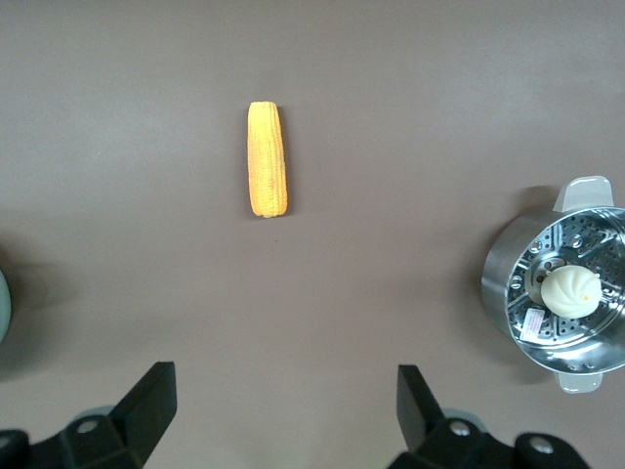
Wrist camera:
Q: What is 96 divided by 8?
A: 12
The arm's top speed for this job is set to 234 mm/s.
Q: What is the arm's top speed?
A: The arm's top speed is 234 mm/s.
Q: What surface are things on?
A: They are on a plain, smooth grey surface.
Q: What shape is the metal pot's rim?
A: Round
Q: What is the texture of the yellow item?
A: It is covered in rows of small kernels.
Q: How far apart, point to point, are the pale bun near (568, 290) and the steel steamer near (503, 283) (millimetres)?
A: 117 mm
